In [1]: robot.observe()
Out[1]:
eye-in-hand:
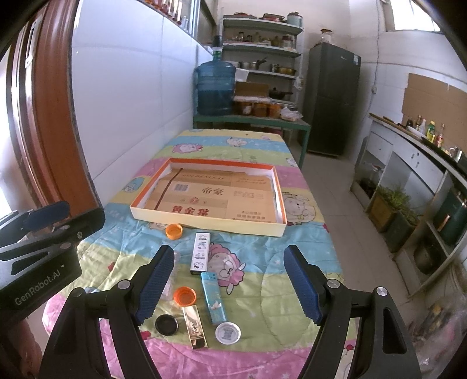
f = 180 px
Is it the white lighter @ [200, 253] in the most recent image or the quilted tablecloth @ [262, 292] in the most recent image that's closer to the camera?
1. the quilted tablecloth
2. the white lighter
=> 1
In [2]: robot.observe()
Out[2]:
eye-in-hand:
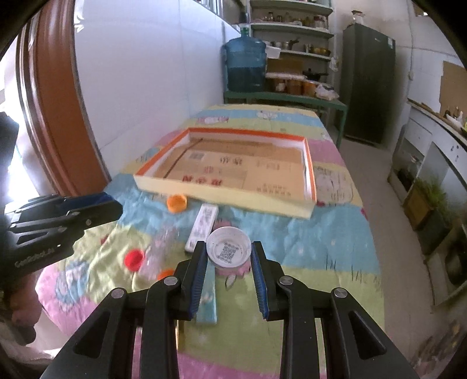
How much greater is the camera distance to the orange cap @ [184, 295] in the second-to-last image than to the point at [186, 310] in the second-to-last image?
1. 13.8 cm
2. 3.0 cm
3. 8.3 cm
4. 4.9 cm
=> 2
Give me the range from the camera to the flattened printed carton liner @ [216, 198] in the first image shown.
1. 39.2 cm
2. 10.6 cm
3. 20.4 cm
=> 1
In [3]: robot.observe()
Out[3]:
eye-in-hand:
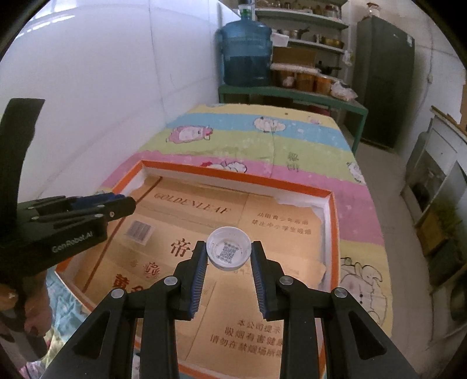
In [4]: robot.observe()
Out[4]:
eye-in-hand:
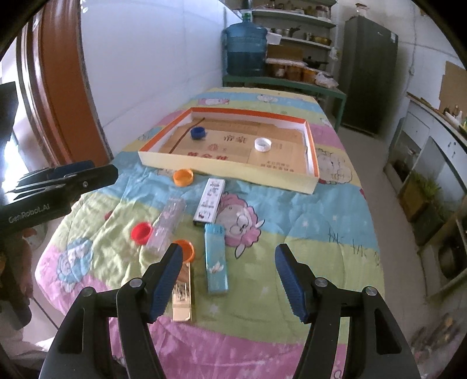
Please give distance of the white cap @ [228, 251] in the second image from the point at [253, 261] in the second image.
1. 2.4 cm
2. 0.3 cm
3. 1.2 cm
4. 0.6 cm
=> 1
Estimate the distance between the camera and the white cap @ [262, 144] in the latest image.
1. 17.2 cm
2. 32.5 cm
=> 2
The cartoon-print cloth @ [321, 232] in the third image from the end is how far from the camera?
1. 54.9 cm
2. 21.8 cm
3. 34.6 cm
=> 2
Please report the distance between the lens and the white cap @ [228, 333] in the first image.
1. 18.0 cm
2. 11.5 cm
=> 1
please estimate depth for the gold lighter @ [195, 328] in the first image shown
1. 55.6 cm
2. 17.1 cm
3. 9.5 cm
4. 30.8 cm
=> 2
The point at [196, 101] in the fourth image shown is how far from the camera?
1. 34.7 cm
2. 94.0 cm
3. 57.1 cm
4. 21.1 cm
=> 3
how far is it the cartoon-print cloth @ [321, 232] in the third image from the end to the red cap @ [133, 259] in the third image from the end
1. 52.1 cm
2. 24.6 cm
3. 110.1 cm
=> 2
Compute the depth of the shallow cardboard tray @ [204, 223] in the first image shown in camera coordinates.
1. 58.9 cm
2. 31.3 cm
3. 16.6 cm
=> 2
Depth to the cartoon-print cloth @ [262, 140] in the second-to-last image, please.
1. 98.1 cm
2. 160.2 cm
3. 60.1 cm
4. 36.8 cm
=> 4
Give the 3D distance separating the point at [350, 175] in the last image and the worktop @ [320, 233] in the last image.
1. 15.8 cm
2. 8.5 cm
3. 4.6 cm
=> 1
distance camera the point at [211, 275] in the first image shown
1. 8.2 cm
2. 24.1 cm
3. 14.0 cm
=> 2
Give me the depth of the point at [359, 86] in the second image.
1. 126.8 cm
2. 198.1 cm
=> 1
